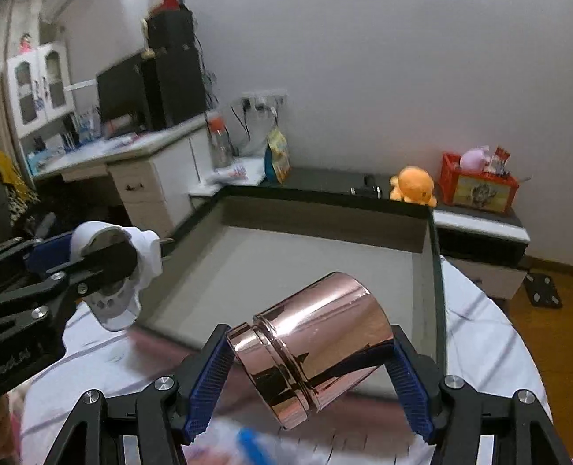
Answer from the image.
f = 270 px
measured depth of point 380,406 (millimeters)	130
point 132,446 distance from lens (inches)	5.5
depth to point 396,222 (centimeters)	30.5
